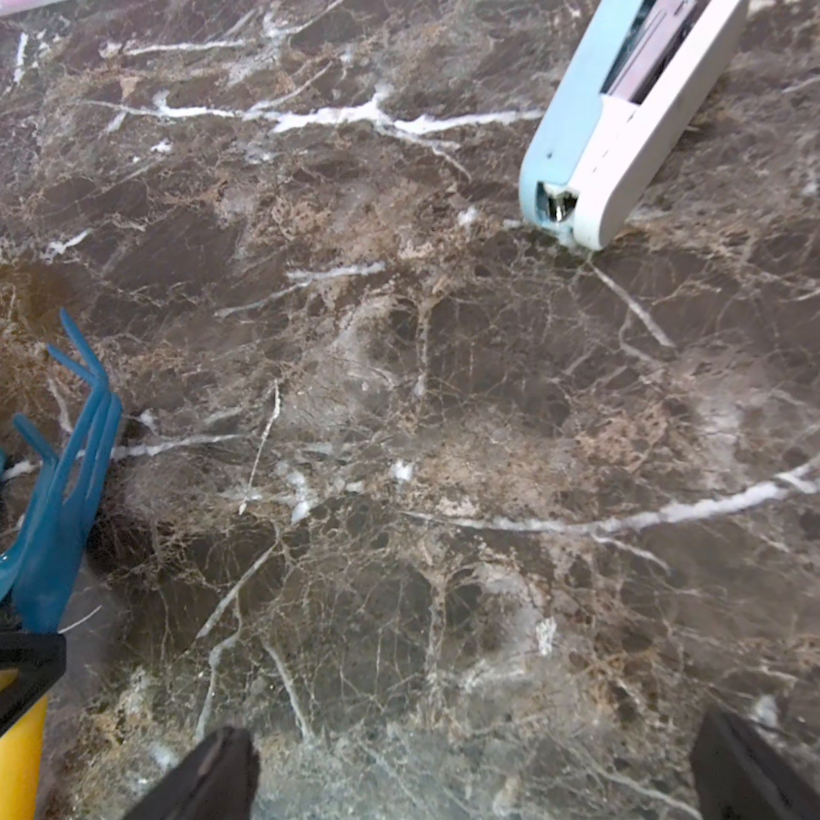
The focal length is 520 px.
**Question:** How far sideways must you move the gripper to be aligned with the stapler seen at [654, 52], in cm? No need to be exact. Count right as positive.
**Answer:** 7

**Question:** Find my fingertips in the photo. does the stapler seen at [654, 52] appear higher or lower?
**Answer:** higher

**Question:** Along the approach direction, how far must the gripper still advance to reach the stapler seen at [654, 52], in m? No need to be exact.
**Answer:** 0.18

